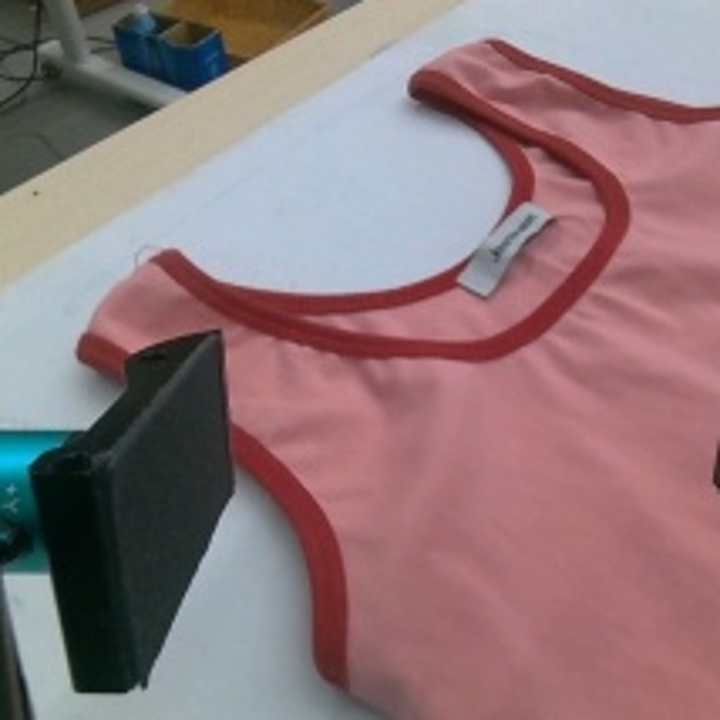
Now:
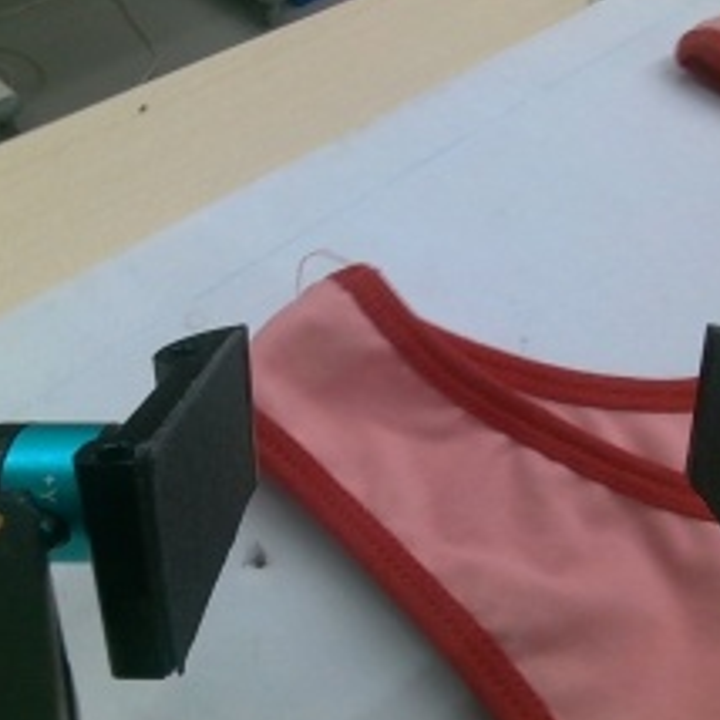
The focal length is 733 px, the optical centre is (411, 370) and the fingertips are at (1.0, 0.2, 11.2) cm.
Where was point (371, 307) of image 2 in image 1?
[174, 272]
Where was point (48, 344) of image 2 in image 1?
out of view
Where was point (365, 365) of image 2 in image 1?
[175, 307]
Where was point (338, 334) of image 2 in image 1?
[152, 290]
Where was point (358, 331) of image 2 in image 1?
[166, 286]
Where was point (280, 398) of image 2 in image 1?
[120, 334]
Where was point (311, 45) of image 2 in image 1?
[160, 129]
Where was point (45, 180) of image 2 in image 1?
out of view
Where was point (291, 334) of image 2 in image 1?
[123, 295]
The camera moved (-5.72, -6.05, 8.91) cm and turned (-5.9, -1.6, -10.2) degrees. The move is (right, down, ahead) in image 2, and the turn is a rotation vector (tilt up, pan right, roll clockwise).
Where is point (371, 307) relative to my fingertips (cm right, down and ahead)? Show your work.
Match in image 1: (174, 272)
Lens distortion: small
With the camera's turn undone = (174, 272) rotated by (5.9, 1.6, 10.2) degrees = (219, 156)
Shift in x = 219 - 371 = -152 px
Pixels from centre = 219 - 411 = -192 px
Depth = (focal length * move right - pixels from centre * move ahead) / shift = (733 * (-5.72) - (-192) * 8.91) / (-152) = (-4192.76 - (-1710.72)) / (-152) = -2482.04 / (-152) = 16.3 cm
Right of the camera = (x - centre x) * depth / focal length = (371 - 411) * 16.3 / 733 = -0.9 cm
Down from the camera = (y - centre y) * depth / focal length = (307 - 370) * 16.3 / 733 = -1.4 cm
From the fingertips = (right, down, depth) - fingertips = (-0.9, -1.4, 16.3) - (1.0, 0.2, 11.2) = (-1.9, -1.6, 5.1) cm
Between the fingers? no
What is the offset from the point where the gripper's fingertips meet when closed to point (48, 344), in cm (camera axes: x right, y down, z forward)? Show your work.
Match in image 1: out of view, so can't triangulate
Depth ≈ 17.7 cm
Right of the camera = (x - centre x) * depth / focal length = (48 - 411) * 17.7 / 733 = -8.8 cm
Down from the camera = (y - centre y) * depth / focal length = (344 - 370) * 17.7 / 733 = -0.6 cm
From the fingertips = (right, down, depth) - fingertips = (-8.8, -0.6, 17.7) - (1.0, 0.2, 11.2) = (-9.8, -0.8, 6.5) cm
Between the fingers? no
